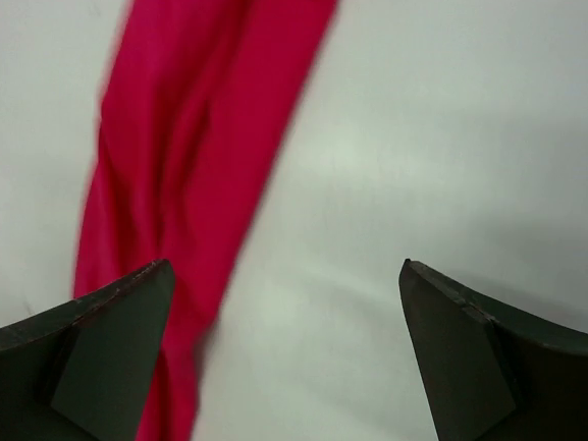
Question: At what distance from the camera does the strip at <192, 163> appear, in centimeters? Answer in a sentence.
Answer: The strip at <192, 163> appears at a camera distance of 28.6 centimeters.

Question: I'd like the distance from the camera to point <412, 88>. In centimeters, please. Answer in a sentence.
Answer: The range from the camera to point <412, 88> is 23.4 centimeters.

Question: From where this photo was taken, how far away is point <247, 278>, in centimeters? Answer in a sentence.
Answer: Along the camera's viewing axis, point <247, 278> is 27.3 centimeters out.

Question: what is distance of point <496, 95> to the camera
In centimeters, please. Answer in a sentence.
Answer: The distance between the lens and point <496, 95> is 21.7 centimeters.

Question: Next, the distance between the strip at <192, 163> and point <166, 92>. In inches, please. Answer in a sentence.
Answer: Point <166, 92> lies at a distance from the strip at <192, 163> of about 2.1 inches.

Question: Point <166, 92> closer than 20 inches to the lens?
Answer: Yep

